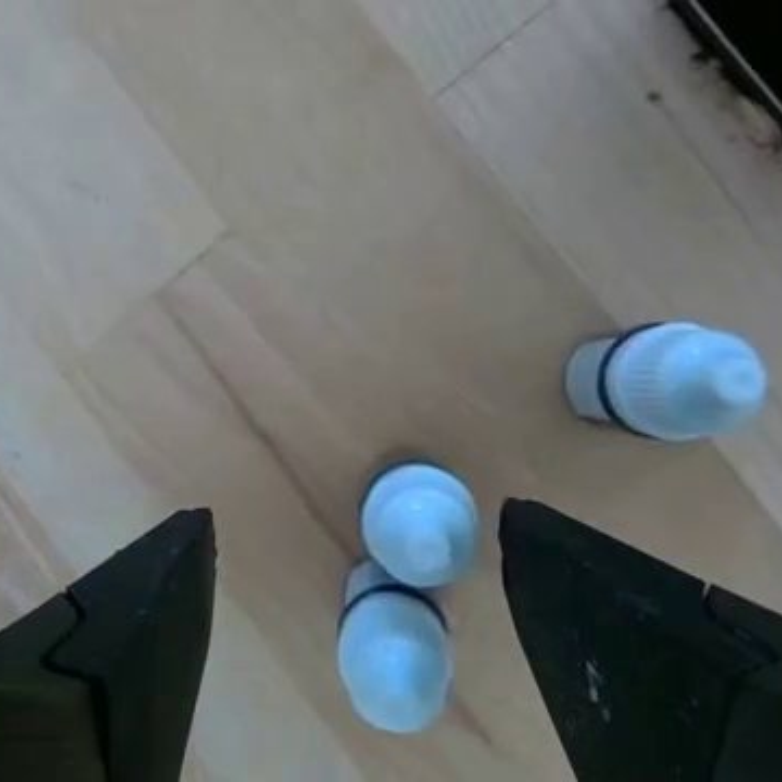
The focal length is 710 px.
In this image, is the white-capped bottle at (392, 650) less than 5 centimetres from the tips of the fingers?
yes
